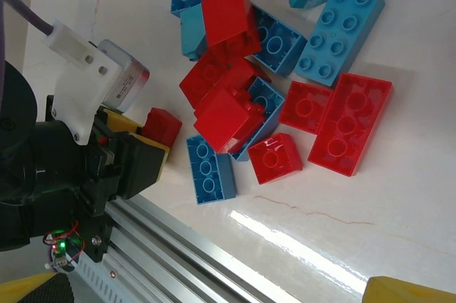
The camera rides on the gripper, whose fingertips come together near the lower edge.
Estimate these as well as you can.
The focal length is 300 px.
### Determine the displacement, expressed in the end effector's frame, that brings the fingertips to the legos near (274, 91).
right 4.4 cm, up 3.2 cm, forward 16.5 cm

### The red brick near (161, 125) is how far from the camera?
30.4 cm

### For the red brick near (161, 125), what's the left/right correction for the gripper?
left 5.4 cm

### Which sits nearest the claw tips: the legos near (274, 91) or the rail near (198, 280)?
the legos

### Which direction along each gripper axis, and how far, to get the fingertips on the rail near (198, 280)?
left 1.7 cm, down 16.3 cm, forward 16.5 cm

